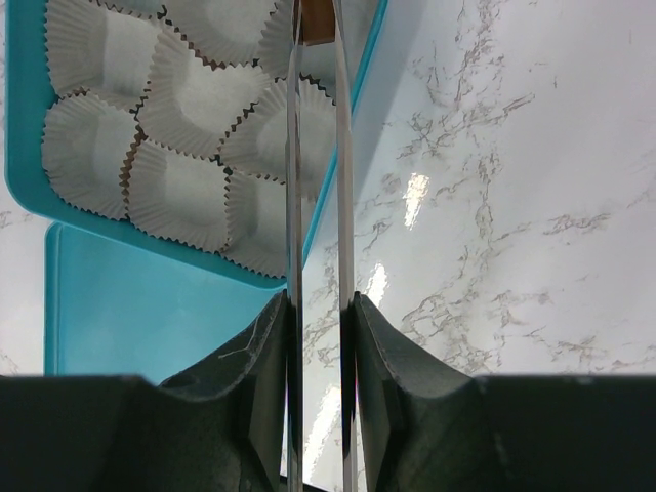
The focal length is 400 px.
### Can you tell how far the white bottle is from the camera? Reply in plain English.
I can't find the white bottle in this picture.

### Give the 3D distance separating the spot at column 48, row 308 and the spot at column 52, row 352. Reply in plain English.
Roughly 4.6 cm.

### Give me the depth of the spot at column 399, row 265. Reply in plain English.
The depth is 28.3 cm.

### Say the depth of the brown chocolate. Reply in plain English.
About 17.5 cm.

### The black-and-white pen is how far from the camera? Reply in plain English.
I don't see a black-and-white pen.

